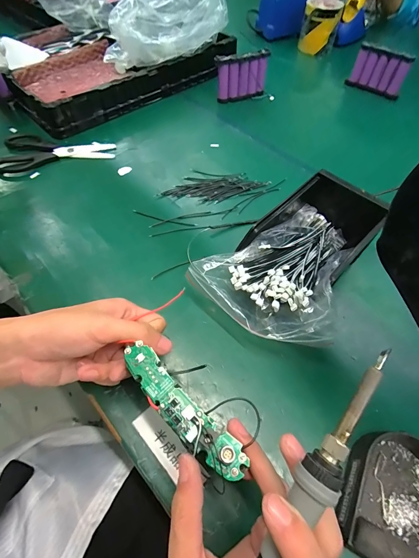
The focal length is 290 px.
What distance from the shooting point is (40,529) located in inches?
12.38

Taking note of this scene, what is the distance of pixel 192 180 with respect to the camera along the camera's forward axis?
0.47m

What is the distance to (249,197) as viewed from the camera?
1.495ft

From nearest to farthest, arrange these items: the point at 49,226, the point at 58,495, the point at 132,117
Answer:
the point at 58,495 → the point at 49,226 → the point at 132,117

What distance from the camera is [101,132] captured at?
1.788ft

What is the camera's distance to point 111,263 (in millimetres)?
378

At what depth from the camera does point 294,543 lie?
126 mm

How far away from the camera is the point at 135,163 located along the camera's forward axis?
499mm

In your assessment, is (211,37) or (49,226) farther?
(211,37)

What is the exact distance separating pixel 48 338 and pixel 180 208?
276mm

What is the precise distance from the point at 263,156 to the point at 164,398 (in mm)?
469

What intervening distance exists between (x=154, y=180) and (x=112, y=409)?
1.158 ft

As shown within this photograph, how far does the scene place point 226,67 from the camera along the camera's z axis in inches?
22.37

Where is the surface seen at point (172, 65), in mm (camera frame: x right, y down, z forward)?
(-79, -449, 603)

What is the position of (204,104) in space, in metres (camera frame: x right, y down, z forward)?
(-0.010, -0.383, 0.629)

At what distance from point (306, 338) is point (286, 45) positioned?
2.868 ft

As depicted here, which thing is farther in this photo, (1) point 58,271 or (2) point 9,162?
(2) point 9,162

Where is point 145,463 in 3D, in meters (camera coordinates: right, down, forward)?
(-0.057, 0.165, 0.255)

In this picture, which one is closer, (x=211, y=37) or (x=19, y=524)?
(x=19, y=524)

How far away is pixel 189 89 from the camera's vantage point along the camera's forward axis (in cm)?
65.5

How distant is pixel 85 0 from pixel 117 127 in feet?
1.07

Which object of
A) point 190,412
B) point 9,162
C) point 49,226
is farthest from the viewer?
point 9,162

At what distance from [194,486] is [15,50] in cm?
85.9
